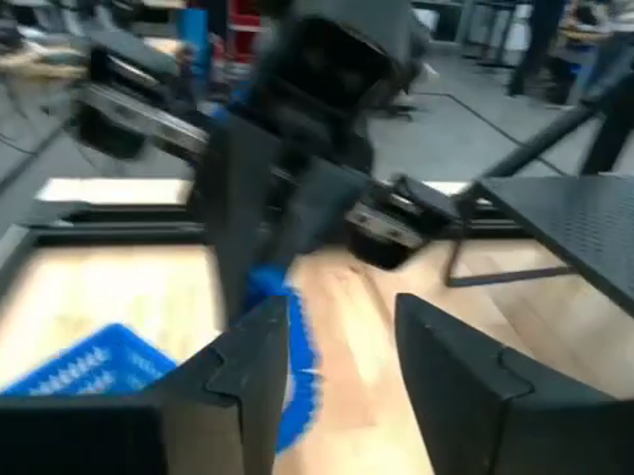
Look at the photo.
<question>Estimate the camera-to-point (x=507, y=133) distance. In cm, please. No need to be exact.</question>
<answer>363</answer>
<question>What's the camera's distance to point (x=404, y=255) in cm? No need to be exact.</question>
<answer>24</answer>
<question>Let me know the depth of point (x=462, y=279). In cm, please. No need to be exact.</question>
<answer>53</answer>
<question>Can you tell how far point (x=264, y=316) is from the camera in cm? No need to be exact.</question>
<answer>9</answer>
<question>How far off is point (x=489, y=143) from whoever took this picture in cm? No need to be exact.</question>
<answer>345</answer>
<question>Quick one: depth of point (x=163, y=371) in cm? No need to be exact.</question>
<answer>31</answer>
